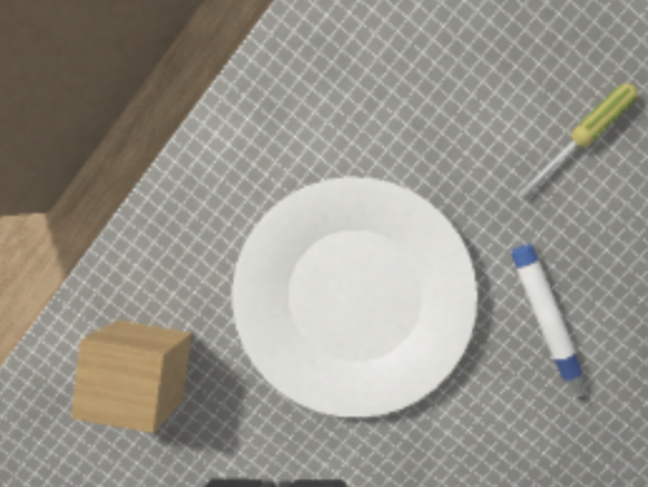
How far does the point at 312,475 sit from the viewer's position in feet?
1.42

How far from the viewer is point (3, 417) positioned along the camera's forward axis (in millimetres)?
454

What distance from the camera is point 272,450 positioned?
43.5cm

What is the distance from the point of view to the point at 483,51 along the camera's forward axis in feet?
1.27

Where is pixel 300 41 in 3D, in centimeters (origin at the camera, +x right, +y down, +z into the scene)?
(-1.5, -13.9, 40.1)

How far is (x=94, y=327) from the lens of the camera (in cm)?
43.9

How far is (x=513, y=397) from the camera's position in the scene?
0.41 m

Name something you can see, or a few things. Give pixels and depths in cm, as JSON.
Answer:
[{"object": "screwdriver", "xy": [594, 126], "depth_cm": 37.0}, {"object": "cube", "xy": [131, 375], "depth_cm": 38.1}, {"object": "plate", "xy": [355, 297], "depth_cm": 41.1}, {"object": "marker", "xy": [548, 317], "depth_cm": 38.6}]

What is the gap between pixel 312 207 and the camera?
1.308 feet

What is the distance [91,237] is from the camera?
1.18m
